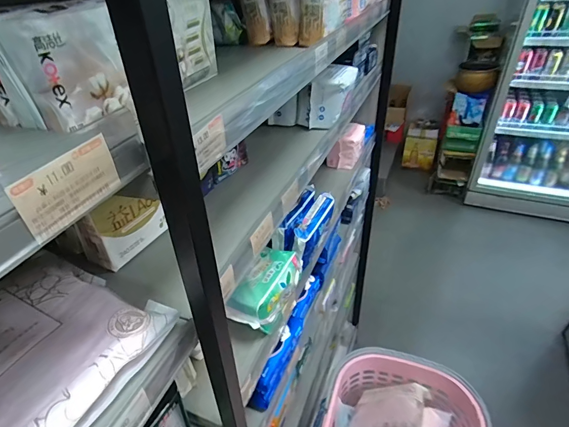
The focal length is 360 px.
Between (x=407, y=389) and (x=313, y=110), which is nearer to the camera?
(x=313, y=110)

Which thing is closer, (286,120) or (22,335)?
(22,335)

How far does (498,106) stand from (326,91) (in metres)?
1.976

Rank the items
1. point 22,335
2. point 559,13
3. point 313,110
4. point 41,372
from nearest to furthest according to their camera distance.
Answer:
point 41,372, point 22,335, point 313,110, point 559,13

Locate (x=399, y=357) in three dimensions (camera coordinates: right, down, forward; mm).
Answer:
(262, 328, 828)

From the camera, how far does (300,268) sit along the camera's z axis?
1.934ft

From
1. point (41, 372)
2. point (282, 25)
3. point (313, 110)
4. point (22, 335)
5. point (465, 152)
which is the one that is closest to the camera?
point (41, 372)

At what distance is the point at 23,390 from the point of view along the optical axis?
0.820 feet

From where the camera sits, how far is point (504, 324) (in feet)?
6.247

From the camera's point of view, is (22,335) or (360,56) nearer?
(22,335)

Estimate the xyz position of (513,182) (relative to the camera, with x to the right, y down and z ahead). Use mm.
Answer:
(1497, -202, 2421)

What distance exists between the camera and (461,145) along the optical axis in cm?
230.9

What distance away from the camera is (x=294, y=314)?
2.359ft

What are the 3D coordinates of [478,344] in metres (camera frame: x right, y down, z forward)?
(1.052, 0.709, 1.989)

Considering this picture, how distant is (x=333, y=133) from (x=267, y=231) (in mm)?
292

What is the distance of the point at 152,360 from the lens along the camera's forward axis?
28.7 cm

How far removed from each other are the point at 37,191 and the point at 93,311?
0.188 m

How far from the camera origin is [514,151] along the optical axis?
228.2 cm

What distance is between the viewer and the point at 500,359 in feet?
6.199

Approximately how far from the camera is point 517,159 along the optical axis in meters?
2.322

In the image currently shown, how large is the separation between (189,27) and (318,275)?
0.572 meters

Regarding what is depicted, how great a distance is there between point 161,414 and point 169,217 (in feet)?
0.766

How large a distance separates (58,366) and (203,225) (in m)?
0.158
